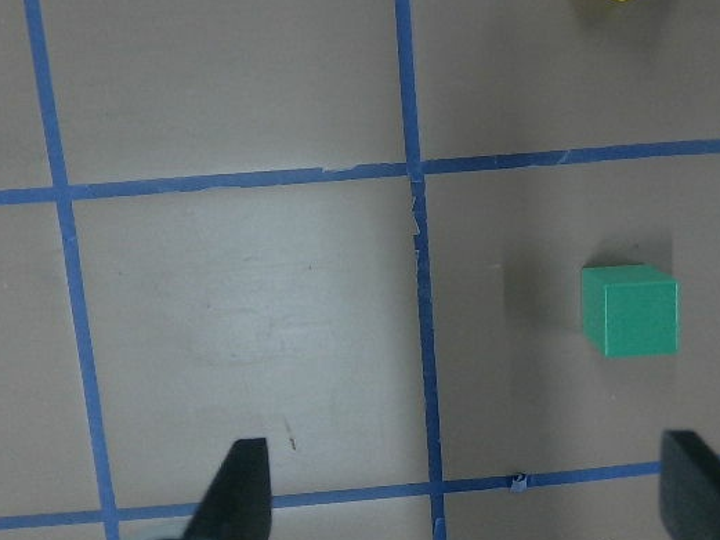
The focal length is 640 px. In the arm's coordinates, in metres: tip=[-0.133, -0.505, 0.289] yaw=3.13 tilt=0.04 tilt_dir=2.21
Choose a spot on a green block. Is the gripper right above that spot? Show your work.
Green block: pixel (629, 300)
Going straight down, the gripper lands at: (416, 243)
Offset right in the image ≈ 0.134 m
Offset up in the image ≈ -0.031 m
Image right, in the arm's axes = (cos(yaw), sin(yaw)) = (cos(3.13), sin(3.13)) = (-1.000, 0.012)
Image up, in the arm's axes = (-sin(yaw), cos(yaw)) = (-0.012, -1.000)
Move = offset right * image right + offset up * image up = 0.134 * (-1.000, 0.012) + (-0.031) * (-0.012, -1.000) = (-0.134, 0.033) m
Target = tip + move = (-0.133, -0.505) + (-0.134, 0.033) = (-0.267, -0.472) m
Distance to move = sqrt((-0.134)^2 + 0.033^2) = 0.138 m
Lined up (within 0.02 m)? 0.138 >= 0.02, so no
